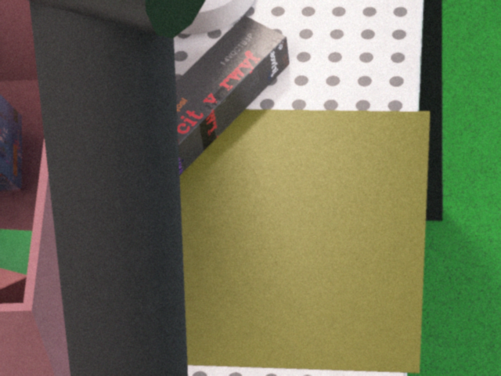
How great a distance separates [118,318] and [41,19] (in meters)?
0.175

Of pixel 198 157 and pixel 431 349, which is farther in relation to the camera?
pixel 431 349

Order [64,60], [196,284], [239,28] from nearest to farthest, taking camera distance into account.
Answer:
[64,60]
[196,284]
[239,28]

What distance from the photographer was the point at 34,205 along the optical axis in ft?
4.573

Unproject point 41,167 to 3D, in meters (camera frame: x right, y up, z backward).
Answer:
(-0.143, 0.014, -1.136)

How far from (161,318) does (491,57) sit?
1.633m

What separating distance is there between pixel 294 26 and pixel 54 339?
0.477 metres

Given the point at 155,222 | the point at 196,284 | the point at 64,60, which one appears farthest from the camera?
the point at 196,284

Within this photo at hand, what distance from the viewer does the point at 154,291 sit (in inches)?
32.24

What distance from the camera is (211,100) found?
1.401 m

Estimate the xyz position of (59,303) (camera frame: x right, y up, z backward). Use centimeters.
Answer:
(-13.3, -8.1, -115.3)

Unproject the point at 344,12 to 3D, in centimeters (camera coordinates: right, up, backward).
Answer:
(8.5, 16.0, -150.1)

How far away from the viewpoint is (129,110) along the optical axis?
2.433 ft

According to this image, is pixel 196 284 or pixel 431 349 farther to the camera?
pixel 431 349

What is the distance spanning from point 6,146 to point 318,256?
265 mm

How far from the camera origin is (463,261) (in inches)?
86.00

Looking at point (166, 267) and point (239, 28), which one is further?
point (239, 28)

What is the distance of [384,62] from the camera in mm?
1460

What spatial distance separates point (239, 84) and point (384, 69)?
13.6cm

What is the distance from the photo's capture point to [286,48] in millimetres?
1447

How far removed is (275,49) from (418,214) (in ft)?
0.654

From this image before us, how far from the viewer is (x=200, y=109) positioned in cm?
139.6

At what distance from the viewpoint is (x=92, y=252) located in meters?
0.795
